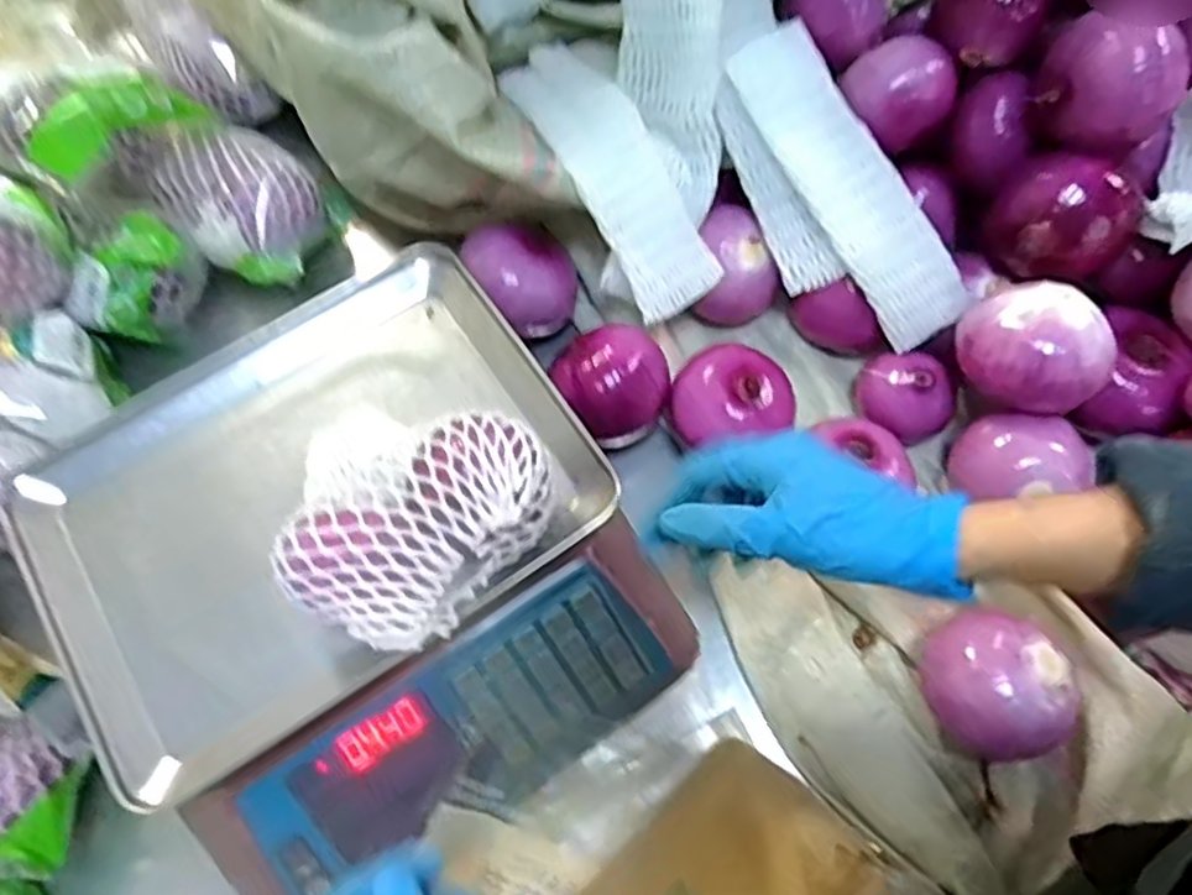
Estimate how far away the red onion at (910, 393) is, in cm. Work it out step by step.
Endpoints: (853, 398), (955, 398)
Actual span ≈ 7.5 cm
Span in pixels = 955 - 853 = 102 px
Focal length ≈ 820 px
Depth = focal length · actual span / span in pixels = 820 · 7.5 / 102 = 60.3 cm
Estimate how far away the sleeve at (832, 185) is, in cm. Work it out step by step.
Endpoints: (755, 38), (940, 330)
Actual span ≈ 24.4 cm
Span in pixels = √((940 - 755)² + (330 - 38)²) = 346 px
Depth = focal length · actual span / span in pixels = 820 · 24.4 / 346 = 57.8 cm
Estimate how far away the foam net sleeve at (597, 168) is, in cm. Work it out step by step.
Endpoints: (538, 48), (693, 302)
Actual span ≈ 21.4 cm
Span in pixels = √((693 - 538)² + (302 - 48)²) = 298 px
Depth = focal length · actual span / span in pixels = 820 · 21.4 / 298 = 58.9 cm
